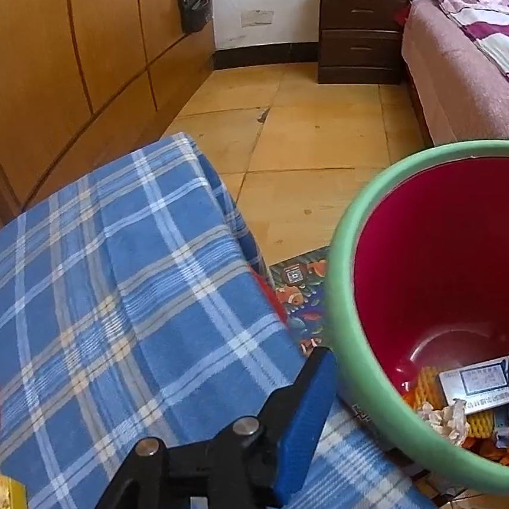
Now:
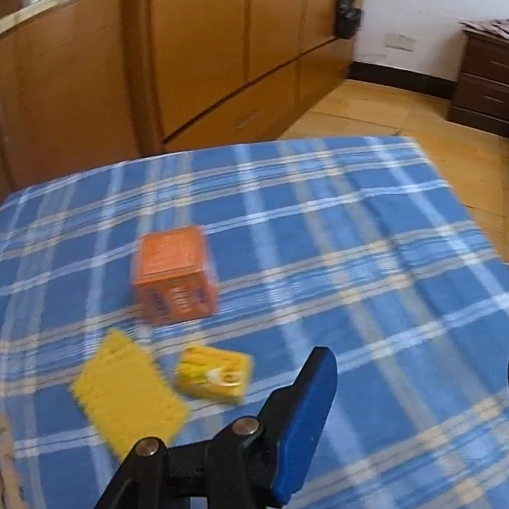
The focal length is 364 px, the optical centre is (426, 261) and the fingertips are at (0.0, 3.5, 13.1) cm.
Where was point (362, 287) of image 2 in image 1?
[89, 368]
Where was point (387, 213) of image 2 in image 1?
[118, 254]
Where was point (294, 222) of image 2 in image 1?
[45, 299]
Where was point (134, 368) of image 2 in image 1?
out of view
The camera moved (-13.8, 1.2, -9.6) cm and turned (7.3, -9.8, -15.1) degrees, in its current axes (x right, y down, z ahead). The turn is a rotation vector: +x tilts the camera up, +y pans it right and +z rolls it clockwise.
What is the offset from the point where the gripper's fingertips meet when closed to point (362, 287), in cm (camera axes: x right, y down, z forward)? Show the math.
Same point in image 1: (89, 368)
Lens distortion: too large to triangulate
Depth by eye ≈ 25.7 cm
Right of the camera = (x - centre x) · depth / focal length = (362 - 426) · 25.7 / 364 = -4.5 cm
Down from the camera = (y - centre y) · depth / focal length = (287 - 261) · 25.7 / 364 = 1.8 cm
Offset = (right, down, depth) - fingertips = (-4.5, 1.8, 25.7) - (0.0, 3.5, 13.1) = (-4.5, -1.7, 12.6) cm
Between the fingers? no
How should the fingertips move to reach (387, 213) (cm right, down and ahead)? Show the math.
Same point in image 1: (118, 254)
Lens distortion: too large to triangulate
Depth by eye ≈ 31.8 cm
Right of the camera = (x - centre x) · depth / focal length = (387 - 426) · 31.8 / 364 = -3.4 cm
Down from the camera = (y - centre y) · depth / focal length = (213 - 261) · 31.8 / 364 = -4.2 cm
Offset = (right, down, depth) - fingertips = (-3.4, -4.2, 31.8) - (0.0, 3.5, 13.1) = (-3.4, -7.7, 18.7) cm
Between the fingers? no
